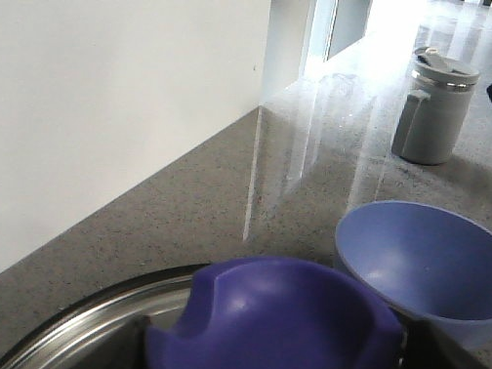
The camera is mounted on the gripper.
how long the grey lidded mug in real life
Answer in a sentence. Answer: It's 5.6 inches long.
ok so the grey lidded mug and the light-blue bowl, which one is further away from the camera in this shot
Answer in a sentence. Answer: The grey lidded mug is more distant.
